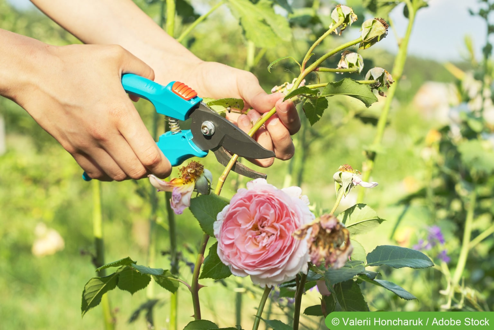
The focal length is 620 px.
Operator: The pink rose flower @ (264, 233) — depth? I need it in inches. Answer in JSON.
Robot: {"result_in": 18.6}
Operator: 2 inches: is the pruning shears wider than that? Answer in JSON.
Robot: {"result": true}
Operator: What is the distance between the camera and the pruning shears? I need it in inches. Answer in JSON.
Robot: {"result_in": 23.8}
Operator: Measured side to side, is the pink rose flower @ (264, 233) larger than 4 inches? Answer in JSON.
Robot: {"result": false}
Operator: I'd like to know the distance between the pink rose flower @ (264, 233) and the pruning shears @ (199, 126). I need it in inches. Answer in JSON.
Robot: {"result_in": 6.7}
